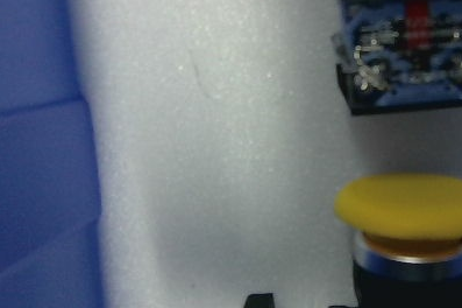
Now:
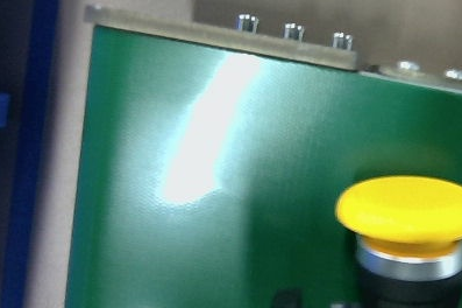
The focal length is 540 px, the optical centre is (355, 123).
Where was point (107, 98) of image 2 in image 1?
out of view
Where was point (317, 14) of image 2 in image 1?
out of view
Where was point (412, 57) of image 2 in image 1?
out of view
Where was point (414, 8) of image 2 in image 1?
out of view
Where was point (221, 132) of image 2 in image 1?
out of view
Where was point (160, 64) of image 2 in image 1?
out of view
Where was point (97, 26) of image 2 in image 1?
out of view
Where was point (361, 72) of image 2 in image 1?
out of view
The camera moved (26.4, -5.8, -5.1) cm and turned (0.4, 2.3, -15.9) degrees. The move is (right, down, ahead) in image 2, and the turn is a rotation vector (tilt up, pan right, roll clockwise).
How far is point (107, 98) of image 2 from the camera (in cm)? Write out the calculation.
In image 1: out of view, so can't triangulate
Estimated depth ≈ 15.8 cm
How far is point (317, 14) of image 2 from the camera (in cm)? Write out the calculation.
In image 1: out of view, so can't triangulate
Estimated depth ≈ 22.2 cm
